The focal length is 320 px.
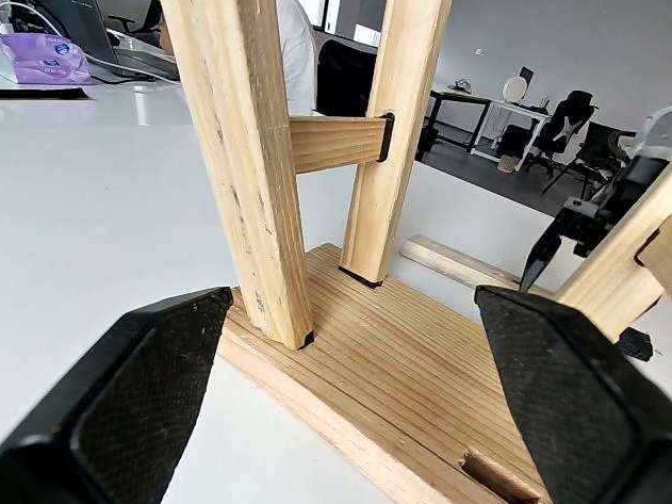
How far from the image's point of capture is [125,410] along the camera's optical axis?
54 millimetres

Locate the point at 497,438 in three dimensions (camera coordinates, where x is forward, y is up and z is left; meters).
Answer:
(0.168, -0.101, -0.088)

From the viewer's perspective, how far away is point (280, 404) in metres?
0.18

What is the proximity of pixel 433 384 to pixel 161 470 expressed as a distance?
0.536ft

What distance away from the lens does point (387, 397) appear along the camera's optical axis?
0.17m

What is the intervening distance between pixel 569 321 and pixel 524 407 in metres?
0.02

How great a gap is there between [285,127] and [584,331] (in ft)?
0.39

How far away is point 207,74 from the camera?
0.397ft

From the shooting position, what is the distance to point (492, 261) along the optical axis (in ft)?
1.28

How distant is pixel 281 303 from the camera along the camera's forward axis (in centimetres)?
16.9

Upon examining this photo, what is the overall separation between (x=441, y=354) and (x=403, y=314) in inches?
1.64

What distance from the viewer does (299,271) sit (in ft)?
0.56

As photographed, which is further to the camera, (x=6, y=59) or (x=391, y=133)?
(x=6, y=59)

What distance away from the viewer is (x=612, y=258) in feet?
0.66

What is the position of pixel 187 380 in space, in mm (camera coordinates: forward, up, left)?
(74, -30, 34)

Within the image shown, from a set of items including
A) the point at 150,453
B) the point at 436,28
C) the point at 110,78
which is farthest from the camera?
the point at 110,78

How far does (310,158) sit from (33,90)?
0.71m

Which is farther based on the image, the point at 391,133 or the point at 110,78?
the point at 110,78

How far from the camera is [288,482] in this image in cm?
15.0

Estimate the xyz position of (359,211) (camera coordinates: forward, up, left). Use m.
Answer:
(0.247, 0.030, -0.018)

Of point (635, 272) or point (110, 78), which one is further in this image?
point (110, 78)

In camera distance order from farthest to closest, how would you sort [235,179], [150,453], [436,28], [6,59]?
[6,59] > [436,28] > [235,179] > [150,453]

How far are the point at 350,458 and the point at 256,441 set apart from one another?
0.165 ft
